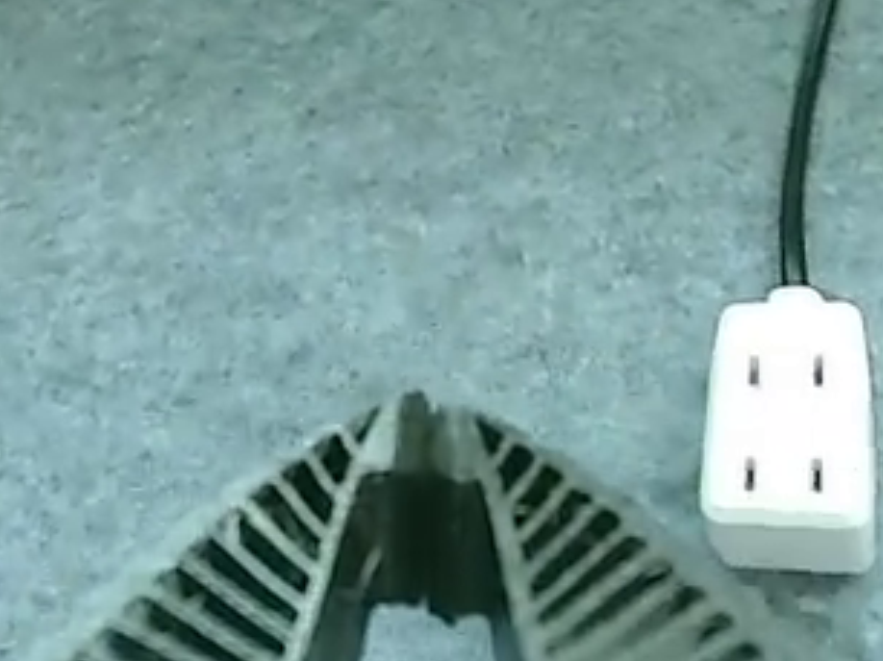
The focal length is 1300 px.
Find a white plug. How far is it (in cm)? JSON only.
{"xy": [792, 460], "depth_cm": 23.1}
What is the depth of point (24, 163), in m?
0.352
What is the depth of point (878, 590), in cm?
23.3
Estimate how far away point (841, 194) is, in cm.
28.8
